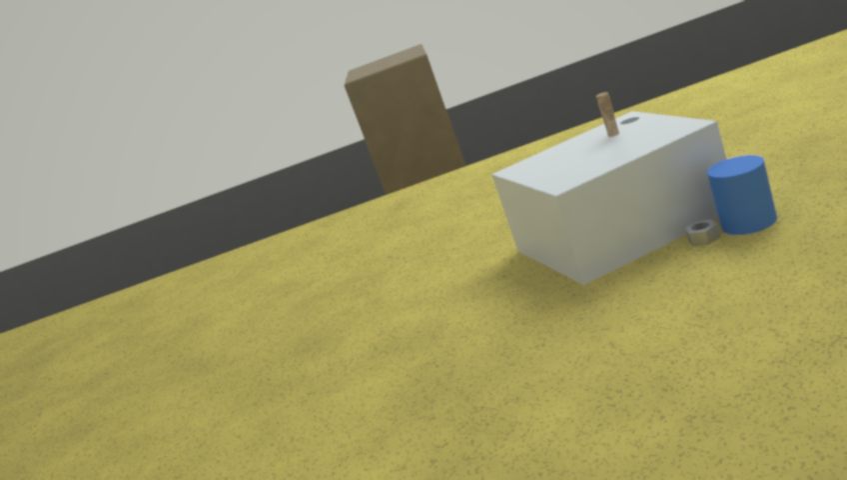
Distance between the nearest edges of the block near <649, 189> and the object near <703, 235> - 0.9 centimetres
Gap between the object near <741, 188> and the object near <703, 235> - 0.5 centimetres
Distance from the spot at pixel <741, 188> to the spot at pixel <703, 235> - 4.0 centimetres
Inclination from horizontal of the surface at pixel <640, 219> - 90°
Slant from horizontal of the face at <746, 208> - 90°
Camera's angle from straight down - 72°
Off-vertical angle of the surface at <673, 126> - 90°
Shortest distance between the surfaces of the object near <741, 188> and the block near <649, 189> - 0.9 centimetres
